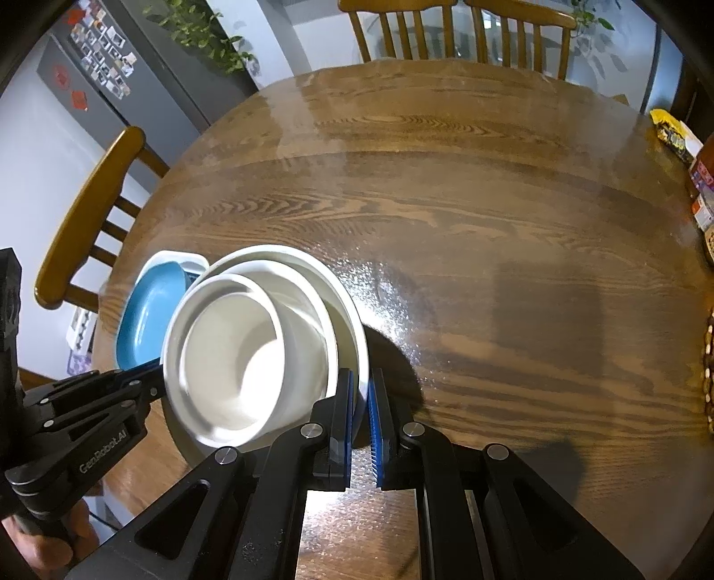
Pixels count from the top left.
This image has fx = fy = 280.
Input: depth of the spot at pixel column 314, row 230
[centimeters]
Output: Estimated at 24.3 centimeters.
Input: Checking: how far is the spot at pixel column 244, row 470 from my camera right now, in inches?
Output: 2.6 inches.
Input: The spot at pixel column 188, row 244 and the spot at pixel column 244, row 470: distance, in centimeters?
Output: Roughly 31.1 centimeters in a straight line.
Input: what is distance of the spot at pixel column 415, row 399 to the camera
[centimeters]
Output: 17.1 centimeters from the camera.
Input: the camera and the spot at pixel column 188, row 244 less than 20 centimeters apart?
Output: no
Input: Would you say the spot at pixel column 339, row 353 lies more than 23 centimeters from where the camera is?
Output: no
